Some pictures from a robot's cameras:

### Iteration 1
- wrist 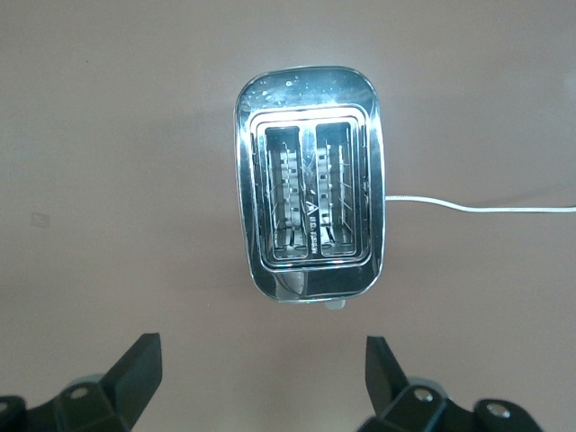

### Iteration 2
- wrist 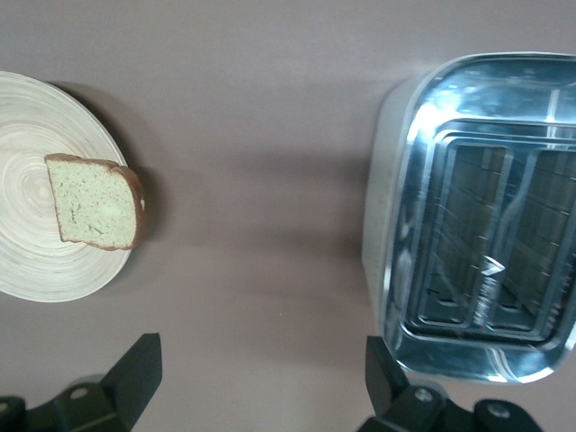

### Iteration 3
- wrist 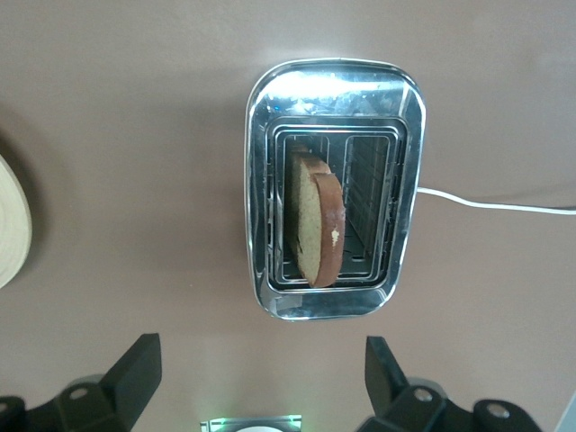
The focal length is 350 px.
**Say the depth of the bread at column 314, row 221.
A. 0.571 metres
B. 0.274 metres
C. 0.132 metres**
B

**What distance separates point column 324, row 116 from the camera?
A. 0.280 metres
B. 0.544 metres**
A

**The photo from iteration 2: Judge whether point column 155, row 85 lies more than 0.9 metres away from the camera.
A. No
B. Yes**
A

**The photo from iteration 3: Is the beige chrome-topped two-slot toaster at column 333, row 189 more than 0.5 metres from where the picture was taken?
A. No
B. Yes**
A

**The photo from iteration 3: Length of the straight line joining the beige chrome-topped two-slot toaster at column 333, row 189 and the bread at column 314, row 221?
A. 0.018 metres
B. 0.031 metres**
B

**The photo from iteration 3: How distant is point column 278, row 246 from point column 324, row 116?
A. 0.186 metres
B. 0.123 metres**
B

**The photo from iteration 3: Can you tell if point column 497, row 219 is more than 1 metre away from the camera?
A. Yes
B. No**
B

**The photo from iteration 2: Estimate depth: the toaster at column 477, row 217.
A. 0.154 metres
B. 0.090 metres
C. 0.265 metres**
C

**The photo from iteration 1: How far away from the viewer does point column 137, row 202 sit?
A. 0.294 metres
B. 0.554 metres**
B

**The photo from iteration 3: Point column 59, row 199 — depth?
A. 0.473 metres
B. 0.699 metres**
A

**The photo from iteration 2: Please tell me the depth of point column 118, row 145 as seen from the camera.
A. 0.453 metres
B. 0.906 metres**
A

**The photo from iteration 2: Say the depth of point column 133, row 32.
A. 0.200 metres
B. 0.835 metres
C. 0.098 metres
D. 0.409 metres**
D

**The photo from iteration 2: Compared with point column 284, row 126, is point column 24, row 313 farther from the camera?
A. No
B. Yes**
B

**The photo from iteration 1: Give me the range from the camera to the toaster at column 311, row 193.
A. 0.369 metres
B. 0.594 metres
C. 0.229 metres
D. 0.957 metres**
A

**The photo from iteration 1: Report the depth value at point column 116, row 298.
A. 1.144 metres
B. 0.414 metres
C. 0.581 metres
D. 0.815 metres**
C

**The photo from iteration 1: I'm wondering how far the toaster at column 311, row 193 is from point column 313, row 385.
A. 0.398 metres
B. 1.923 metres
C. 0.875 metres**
A

